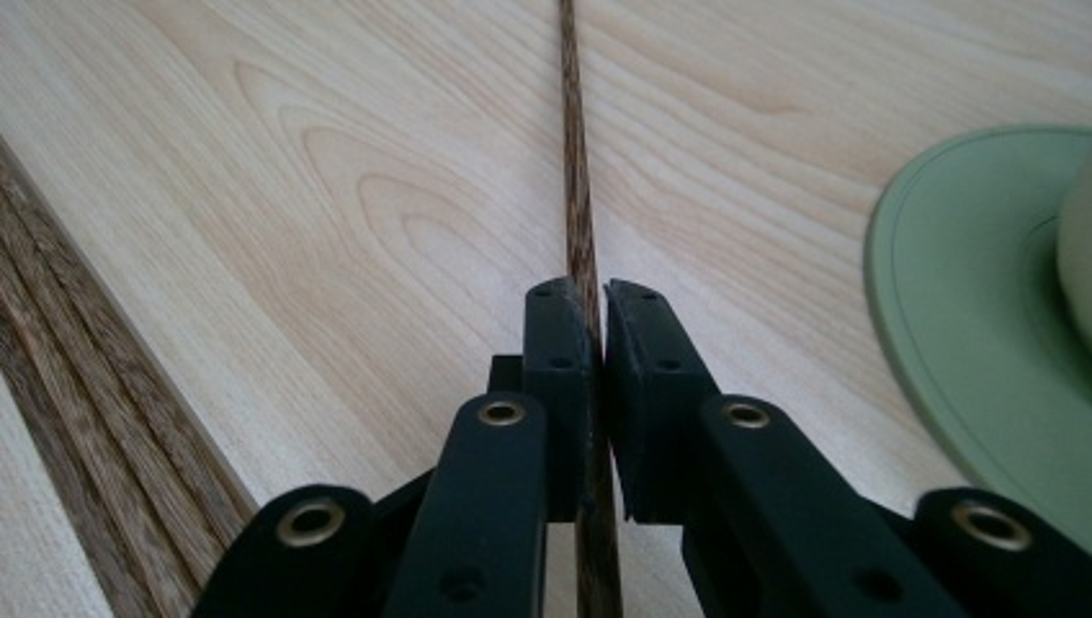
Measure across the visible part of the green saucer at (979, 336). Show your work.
Real size ≈ 5.1 cm
Edges: (879, 338), (1077, 338)
Size in the image = 1077 - 879 = 198 px
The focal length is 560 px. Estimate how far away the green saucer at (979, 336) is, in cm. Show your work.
Distance = focal length · real size / size in the image = 560 · 5.1 / 198 = 14.4 cm
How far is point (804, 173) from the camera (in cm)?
17.8
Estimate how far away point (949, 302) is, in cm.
14.9
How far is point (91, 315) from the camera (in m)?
0.14
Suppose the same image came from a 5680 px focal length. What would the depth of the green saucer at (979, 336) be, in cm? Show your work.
Distance = focal length · real size / size in the image = 5680 · 5.1 / 198 = 146.3 cm
